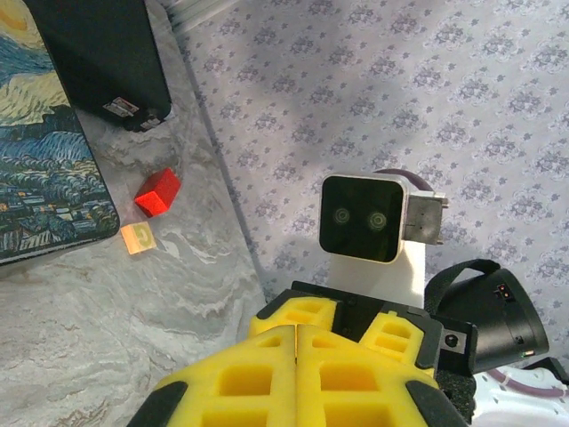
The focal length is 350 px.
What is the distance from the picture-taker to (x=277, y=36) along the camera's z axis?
29.07 inches

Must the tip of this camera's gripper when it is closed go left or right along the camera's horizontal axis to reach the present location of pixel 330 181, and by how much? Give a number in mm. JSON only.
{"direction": "right", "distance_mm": 20}

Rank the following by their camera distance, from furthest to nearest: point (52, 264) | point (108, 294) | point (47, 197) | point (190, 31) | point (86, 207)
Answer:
point (190, 31) > point (108, 294) > point (52, 264) > point (86, 207) > point (47, 197)

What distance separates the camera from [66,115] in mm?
231

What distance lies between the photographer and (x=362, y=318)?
0.169 metres

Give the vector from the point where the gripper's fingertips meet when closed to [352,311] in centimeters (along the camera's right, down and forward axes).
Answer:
(3.0, 1.3, 7.9)

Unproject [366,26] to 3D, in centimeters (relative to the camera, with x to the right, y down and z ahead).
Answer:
(15.5, -37.4, 69.0)

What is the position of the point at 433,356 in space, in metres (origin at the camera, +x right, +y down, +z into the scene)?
(0.050, 0.049, 0.119)

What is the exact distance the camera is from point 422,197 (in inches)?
6.40

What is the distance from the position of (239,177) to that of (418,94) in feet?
1.300

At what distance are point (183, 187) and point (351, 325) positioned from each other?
15.84 inches

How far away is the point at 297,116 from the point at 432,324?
636 millimetres

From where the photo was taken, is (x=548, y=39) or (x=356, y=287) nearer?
(x=356, y=287)

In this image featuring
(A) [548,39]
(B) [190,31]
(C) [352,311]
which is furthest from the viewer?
(B) [190,31]

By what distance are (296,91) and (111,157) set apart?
0.444 metres

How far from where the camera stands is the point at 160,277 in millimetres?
394

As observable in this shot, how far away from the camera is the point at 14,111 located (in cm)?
19.6

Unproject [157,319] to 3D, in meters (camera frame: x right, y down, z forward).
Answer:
(-0.138, 0.111, 0.365)

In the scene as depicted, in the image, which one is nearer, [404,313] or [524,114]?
[404,313]

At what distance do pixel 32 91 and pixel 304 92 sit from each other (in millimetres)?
572

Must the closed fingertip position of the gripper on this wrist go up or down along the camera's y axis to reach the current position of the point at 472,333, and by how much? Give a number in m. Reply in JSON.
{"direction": "down", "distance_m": 0.021}

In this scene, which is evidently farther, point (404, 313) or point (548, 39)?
point (548, 39)

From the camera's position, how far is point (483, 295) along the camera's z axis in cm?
22.3

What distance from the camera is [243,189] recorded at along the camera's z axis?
75.6cm

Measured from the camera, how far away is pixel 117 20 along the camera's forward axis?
38.1 cm

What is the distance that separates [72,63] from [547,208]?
725 millimetres

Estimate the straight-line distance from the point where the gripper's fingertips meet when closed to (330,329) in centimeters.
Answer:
6.6
